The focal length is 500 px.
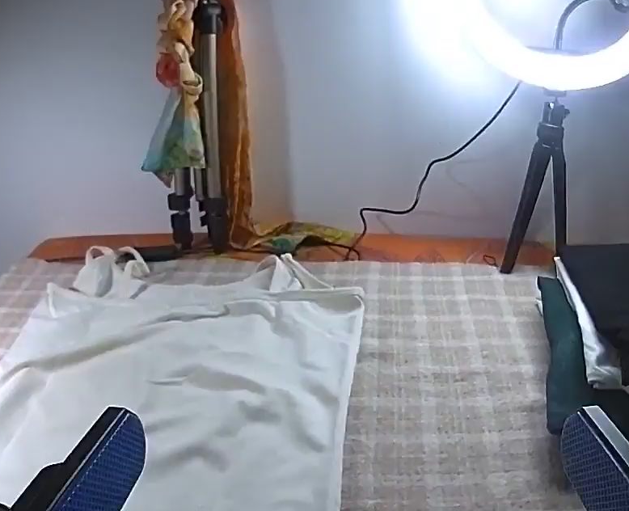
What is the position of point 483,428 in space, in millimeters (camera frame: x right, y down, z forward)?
(131, 136, 363)

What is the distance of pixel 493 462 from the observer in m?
0.331

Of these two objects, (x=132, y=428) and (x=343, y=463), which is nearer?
(x=132, y=428)

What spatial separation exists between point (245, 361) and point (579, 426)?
0.366 meters

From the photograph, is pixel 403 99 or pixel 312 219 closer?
pixel 403 99

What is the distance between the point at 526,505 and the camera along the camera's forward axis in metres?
0.294

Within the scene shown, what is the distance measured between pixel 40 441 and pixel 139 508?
0.385 ft

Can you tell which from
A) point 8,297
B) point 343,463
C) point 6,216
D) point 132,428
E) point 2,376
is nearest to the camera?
point 132,428

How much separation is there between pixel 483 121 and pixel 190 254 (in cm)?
39.3

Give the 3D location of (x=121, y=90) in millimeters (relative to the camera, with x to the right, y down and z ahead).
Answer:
(-250, -210, 592)

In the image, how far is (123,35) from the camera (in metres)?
0.558

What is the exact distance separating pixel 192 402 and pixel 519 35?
0.495 metres

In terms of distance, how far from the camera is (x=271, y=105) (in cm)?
58.8

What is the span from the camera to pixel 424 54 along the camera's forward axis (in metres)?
0.539

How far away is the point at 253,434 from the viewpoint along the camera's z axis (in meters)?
0.363

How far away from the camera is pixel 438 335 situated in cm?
46.6

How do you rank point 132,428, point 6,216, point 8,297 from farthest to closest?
point 6,216 → point 8,297 → point 132,428

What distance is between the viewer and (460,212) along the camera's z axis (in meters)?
0.627

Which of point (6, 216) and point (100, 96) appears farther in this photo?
point (6, 216)

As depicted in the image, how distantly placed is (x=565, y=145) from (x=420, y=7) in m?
0.251

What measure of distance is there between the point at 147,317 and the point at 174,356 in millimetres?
74

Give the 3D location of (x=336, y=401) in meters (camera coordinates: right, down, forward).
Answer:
(0.017, 0.117, 0.392)

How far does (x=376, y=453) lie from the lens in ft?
1.144
